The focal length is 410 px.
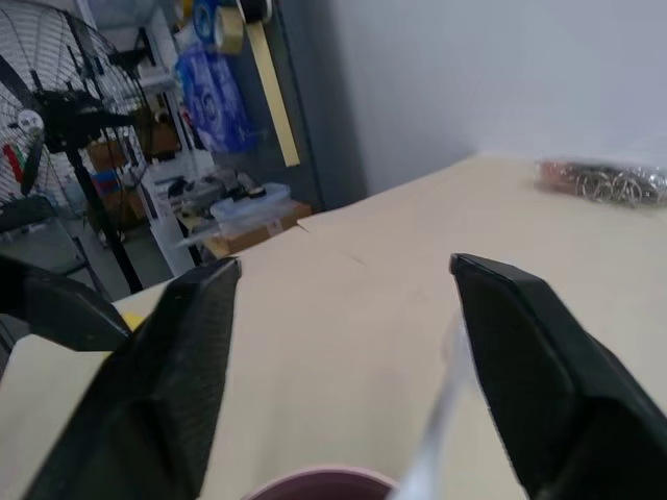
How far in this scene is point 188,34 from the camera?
1.036 meters

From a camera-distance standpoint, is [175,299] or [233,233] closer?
[175,299]

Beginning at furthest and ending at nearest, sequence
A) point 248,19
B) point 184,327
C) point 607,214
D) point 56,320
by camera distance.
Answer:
1. point 248,19
2. point 607,214
3. point 56,320
4. point 184,327

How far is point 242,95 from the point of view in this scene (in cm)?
107.0

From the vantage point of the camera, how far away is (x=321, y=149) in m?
0.991

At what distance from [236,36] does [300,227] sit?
467mm

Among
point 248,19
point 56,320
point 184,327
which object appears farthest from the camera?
point 248,19

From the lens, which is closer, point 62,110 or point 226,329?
point 226,329

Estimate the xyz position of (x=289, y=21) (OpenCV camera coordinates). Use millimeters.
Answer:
(-79, -475, 844)

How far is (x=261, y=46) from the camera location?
0.859 m

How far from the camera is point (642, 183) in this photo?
516mm

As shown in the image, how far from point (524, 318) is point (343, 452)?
0.785 ft

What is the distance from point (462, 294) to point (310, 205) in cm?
96.0

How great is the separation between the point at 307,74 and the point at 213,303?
93.2 cm

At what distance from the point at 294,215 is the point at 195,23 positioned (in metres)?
0.516

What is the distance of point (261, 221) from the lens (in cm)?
100.6

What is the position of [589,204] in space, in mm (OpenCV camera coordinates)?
(346, -60, 536)

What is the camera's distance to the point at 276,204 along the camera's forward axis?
1.044m

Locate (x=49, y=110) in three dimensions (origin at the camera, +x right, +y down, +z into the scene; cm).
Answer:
(-61.0, -30.7, 89.1)

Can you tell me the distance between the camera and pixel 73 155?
927 millimetres

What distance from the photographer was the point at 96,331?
0.543 feet

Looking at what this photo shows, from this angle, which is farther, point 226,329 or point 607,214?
point 607,214
